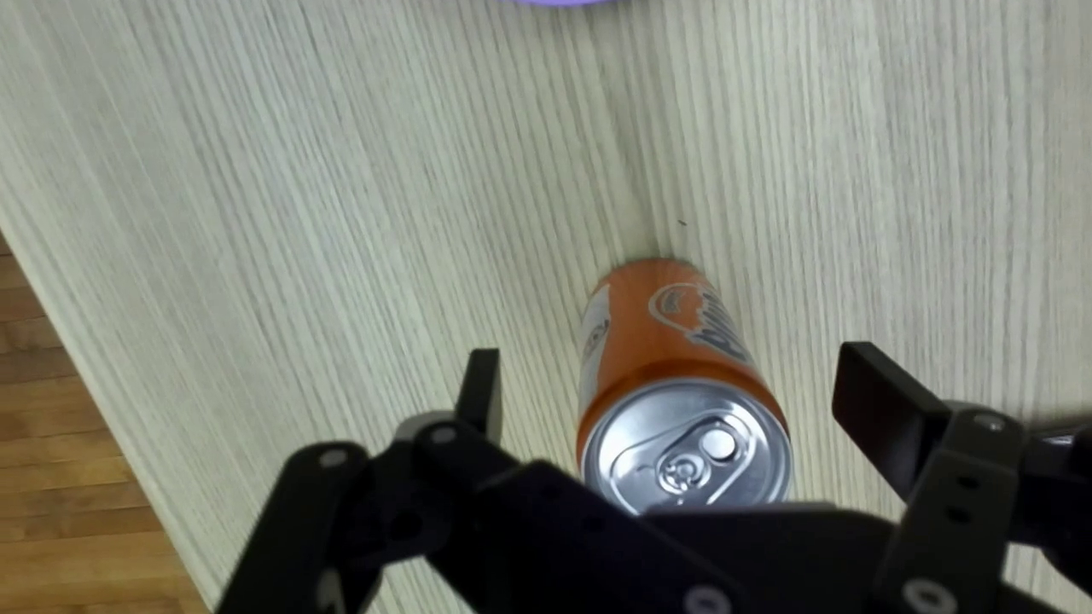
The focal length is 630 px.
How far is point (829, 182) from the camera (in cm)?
23.4
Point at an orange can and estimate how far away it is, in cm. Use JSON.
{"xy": [680, 431], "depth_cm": 15.6}
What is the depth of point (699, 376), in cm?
15.5
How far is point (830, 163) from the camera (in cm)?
23.2
